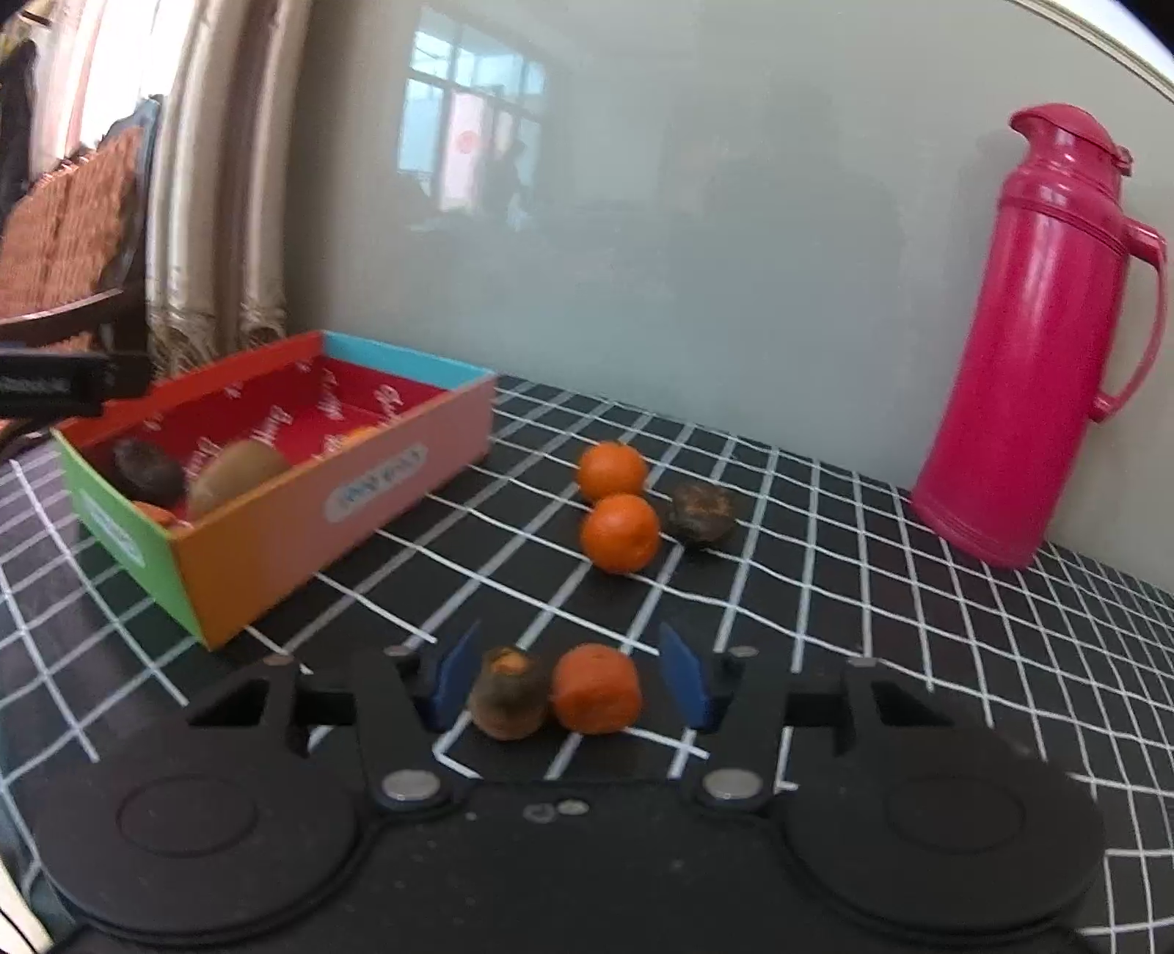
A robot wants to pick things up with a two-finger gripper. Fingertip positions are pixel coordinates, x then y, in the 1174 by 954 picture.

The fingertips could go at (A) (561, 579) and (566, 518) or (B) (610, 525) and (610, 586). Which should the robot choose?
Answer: B

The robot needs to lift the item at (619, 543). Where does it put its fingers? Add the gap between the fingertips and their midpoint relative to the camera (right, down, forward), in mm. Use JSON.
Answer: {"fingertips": [[547, 540], [678, 549]], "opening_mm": 71, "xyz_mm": [20, 24, 288]}

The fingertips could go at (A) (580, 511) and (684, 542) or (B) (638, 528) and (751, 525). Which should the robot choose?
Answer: B

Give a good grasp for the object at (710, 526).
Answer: [[649, 513], [748, 543]]

